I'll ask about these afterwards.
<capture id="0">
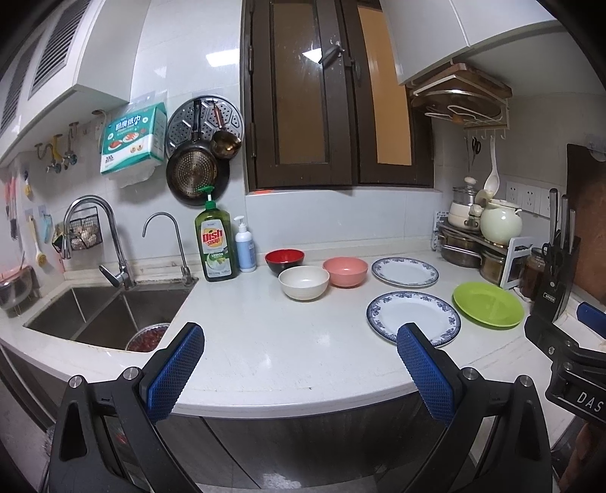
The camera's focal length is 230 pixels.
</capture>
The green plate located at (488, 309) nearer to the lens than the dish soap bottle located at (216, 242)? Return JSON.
{"estimate": true}
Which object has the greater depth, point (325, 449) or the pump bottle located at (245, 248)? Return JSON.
{"estimate": "pump bottle located at (245, 248)"}
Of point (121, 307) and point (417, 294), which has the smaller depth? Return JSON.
{"estimate": "point (417, 294)"}
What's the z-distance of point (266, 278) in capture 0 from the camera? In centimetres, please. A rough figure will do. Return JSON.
{"estimate_cm": 68}
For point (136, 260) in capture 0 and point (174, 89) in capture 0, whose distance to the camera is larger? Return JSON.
{"estimate": "point (136, 260) in capture 0"}
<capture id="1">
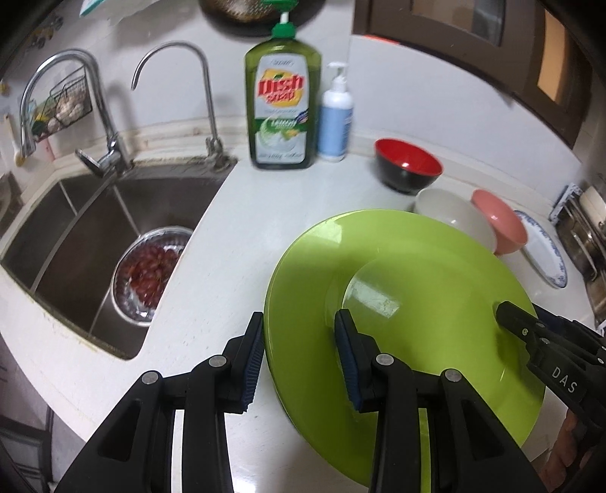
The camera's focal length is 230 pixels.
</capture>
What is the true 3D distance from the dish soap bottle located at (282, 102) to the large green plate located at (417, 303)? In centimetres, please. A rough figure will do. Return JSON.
{"estimate_cm": 29}
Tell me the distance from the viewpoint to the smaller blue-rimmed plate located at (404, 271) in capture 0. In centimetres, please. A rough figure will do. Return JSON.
{"estimate_cm": 66}
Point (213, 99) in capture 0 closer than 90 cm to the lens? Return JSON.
{"estimate": true}
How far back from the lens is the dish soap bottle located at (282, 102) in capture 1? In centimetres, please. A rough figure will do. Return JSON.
{"estimate_cm": 26}
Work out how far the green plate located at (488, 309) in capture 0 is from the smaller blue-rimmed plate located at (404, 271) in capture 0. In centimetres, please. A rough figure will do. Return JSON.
{"estimate_cm": 30}
